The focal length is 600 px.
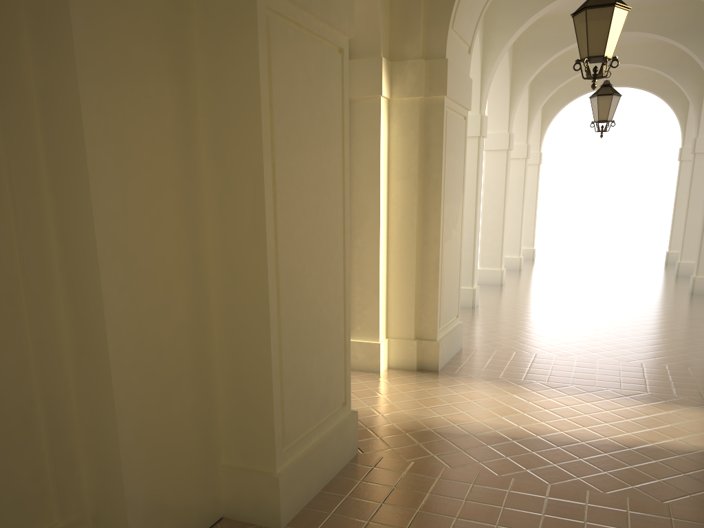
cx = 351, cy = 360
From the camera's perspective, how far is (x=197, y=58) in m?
3.79

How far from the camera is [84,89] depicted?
3.03m

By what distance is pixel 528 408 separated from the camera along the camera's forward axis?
692 cm

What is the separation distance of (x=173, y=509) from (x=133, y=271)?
160cm

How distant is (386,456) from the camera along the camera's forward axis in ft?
18.5

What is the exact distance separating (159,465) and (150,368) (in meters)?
0.65

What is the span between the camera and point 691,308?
13065 millimetres

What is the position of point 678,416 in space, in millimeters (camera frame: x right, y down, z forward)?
(3583, 625, 6613)

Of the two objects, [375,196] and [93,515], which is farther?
[375,196]

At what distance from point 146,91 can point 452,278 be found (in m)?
6.08

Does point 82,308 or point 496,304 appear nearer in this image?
point 82,308

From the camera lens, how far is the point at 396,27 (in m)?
7.47

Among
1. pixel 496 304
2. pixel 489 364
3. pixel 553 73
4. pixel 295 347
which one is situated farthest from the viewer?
pixel 553 73

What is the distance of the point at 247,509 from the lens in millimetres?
4468

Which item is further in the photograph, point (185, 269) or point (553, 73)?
point (553, 73)

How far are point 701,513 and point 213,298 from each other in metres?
3.98

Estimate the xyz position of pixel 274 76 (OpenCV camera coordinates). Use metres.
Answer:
(-0.49, -1.80, 3.82)

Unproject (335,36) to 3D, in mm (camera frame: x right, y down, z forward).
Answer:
(-128, -2454, 4560)

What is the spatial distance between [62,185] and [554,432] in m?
4.99

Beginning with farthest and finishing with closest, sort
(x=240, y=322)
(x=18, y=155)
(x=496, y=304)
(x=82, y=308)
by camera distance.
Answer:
(x=496, y=304)
(x=240, y=322)
(x=82, y=308)
(x=18, y=155)

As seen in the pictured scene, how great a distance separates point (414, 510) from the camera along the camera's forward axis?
4.66 m

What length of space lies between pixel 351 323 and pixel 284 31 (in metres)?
4.77

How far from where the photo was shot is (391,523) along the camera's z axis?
14.7ft
